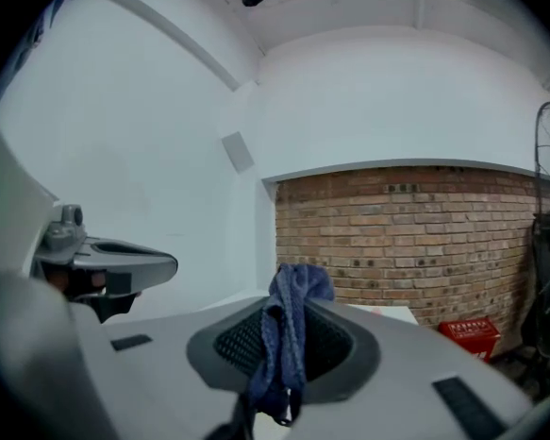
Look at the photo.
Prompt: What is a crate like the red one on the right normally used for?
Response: It is normally used for holding and carrying items such as bottles.

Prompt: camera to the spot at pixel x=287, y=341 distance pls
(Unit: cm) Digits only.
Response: 7.1

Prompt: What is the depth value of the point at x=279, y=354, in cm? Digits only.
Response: 7.0

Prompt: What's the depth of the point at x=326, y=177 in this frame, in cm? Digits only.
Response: 84.0

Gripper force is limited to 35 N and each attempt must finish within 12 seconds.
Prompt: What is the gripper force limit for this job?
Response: 35 N

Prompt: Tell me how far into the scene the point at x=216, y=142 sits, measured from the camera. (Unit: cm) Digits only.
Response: 77.4

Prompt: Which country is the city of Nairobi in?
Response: Kenya

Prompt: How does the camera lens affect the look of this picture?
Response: The wide-angle lens bends straight lines and leaves the corners dark.

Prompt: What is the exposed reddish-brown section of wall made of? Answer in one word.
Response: Brick

